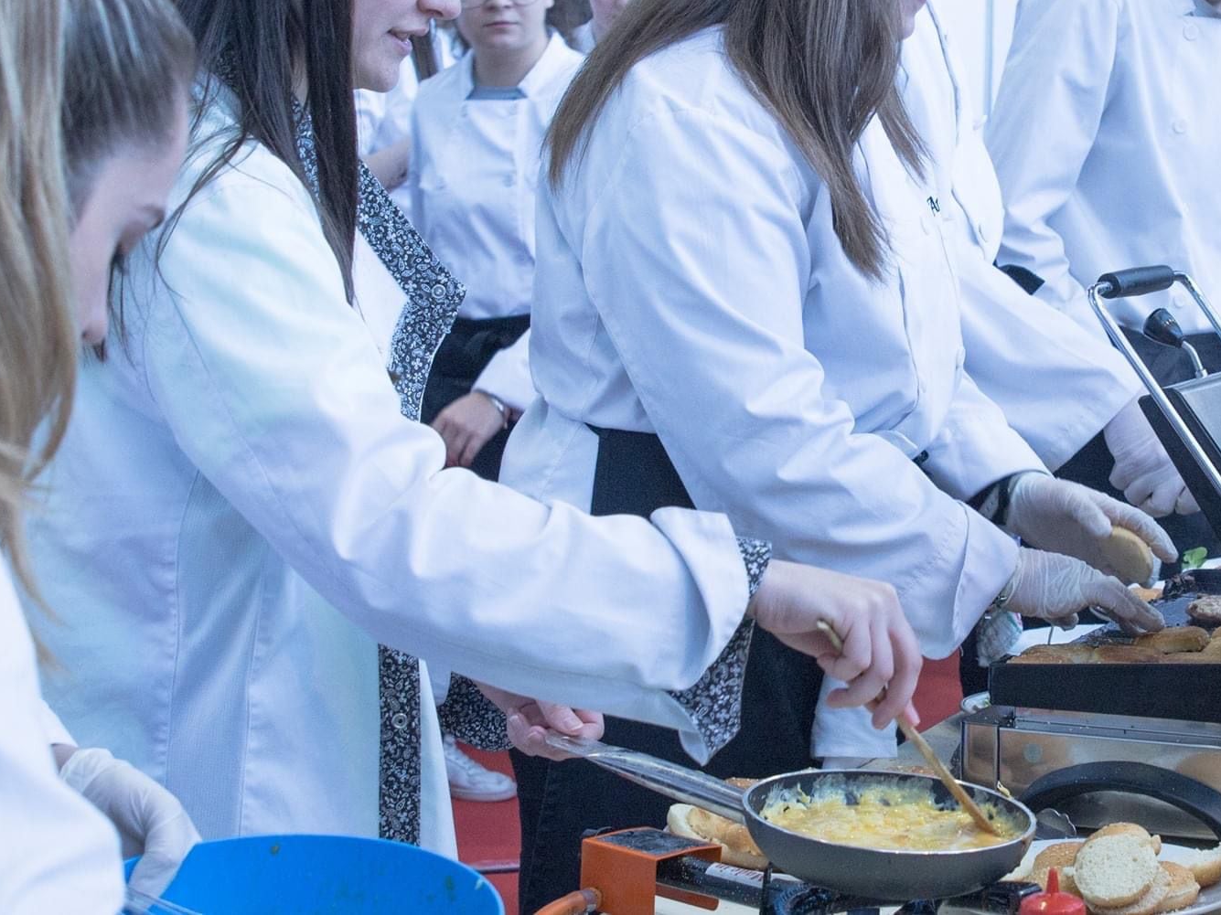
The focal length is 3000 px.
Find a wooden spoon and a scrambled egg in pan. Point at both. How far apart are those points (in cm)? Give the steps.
Wooden spoon: pixel (932, 758), depth ~ 264.3 cm
Scrambled egg in pan: pixel (880, 822), depth ~ 268.5 cm
Gap in the image plane ~ 7.7 cm
Depth gap = 268.5 - 264.3 = 4.2 cm
Straight-line distance = sqrt(gap in the image plane**2 + depth gap**2) = sqrt(7.7**2 + 4.2**2) = 8.8 cm
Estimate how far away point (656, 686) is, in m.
2.559
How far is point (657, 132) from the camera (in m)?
3.082
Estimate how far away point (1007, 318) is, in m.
3.739
